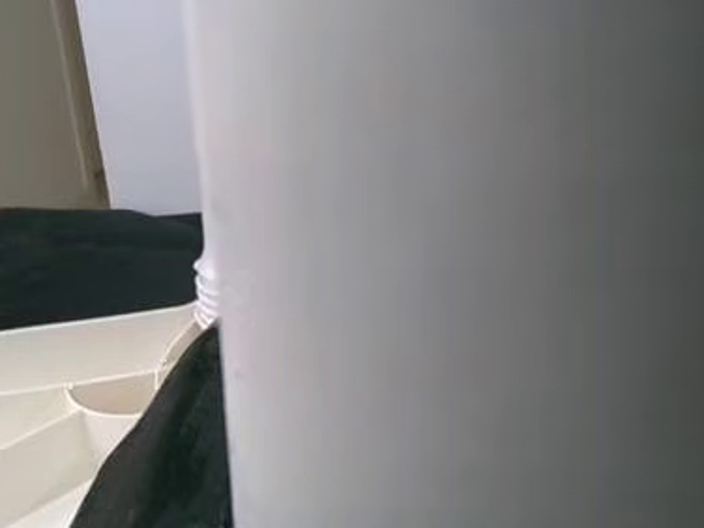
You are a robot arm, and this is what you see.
The camera is separated from point [590, 455] by 61 millimeters.
The camera sees point [495, 276] at a depth of 57 millimeters.
From the viewpoint of this photo, point [137, 429] is 74 millimeters away.
From the viewpoint of this photo, point [339, 476] is 68 millimeters away.
Straight-line distance, point [590, 455] to point [493, 487]: 9 millimeters.
The direct distance between point [137, 429] and point [208, 429] works out to 7 millimeters.
